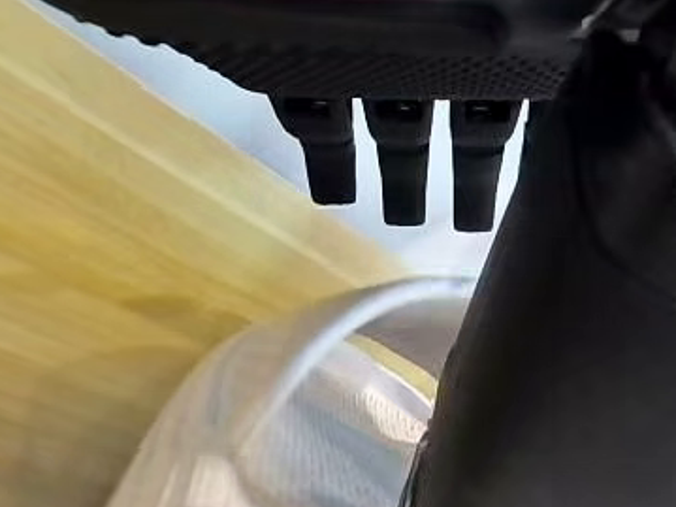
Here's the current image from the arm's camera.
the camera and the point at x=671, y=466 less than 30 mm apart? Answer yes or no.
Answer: no
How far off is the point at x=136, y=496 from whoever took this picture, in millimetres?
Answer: 125 mm
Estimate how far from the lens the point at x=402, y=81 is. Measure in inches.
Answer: 3.2 in
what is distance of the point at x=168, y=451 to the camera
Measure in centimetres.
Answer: 12.9 cm
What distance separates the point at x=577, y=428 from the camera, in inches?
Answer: 2.4 in
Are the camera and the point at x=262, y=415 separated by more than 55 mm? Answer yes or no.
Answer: yes
